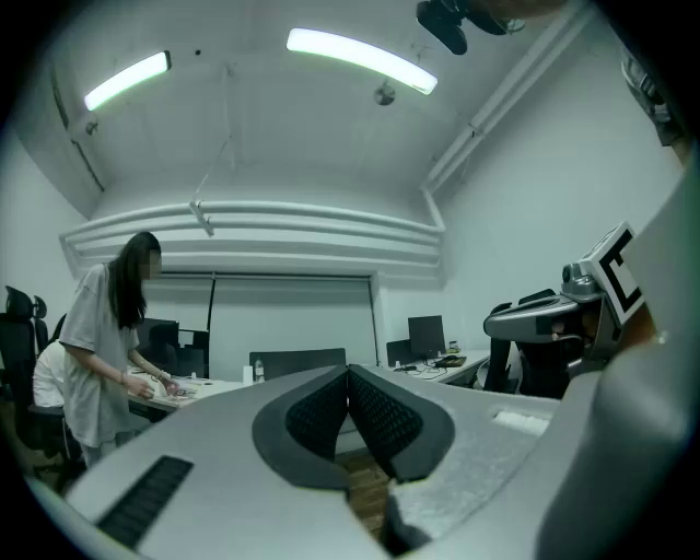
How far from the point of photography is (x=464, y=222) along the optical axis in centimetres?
181.4

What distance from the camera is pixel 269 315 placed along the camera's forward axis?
61.58 inches

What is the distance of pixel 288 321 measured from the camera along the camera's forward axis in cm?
160.0

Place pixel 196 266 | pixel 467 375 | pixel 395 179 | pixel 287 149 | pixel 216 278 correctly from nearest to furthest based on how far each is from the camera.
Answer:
pixel 467 375, pixel 196 266, pixel 216 278, pixel 287 149, pixel 395 179

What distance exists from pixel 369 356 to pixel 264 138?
2.866 meters

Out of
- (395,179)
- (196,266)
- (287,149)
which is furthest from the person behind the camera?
(395,179)

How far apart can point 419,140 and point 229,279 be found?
9.267 feet

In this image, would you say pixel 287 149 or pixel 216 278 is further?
pixel 287 149

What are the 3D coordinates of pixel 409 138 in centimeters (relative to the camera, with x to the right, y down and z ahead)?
(74.8, -181.0, 163.5)

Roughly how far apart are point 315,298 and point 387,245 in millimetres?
1019

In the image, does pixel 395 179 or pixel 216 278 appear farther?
pixel 395 179

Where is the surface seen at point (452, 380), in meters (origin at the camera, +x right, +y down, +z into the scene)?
(0.762, 0.735, 1.017)

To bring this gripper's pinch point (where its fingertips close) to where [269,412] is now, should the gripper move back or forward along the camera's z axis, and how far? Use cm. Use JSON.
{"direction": "back", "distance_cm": 6.0}

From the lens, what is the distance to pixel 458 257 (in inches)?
75.37

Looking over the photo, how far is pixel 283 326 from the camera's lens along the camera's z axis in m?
1.570

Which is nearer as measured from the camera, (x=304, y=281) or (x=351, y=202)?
(x=304, y=281)

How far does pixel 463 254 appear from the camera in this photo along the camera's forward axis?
6.081 feet

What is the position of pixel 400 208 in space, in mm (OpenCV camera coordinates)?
(741, -1077, 2253)

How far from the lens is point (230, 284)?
153.8cm

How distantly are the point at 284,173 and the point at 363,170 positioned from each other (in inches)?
42.67

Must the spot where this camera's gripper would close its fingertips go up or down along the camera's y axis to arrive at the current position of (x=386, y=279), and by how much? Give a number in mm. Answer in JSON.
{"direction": "up", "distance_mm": 80}

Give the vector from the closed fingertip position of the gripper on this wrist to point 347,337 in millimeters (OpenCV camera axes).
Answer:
(-39, 541, 1605)

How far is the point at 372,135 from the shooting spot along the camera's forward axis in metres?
1.623

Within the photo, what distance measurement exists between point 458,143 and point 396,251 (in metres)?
1.510

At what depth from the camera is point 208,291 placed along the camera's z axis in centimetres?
144.9

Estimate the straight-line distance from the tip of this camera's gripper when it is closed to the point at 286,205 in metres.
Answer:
1.337

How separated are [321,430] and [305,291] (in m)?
1.749
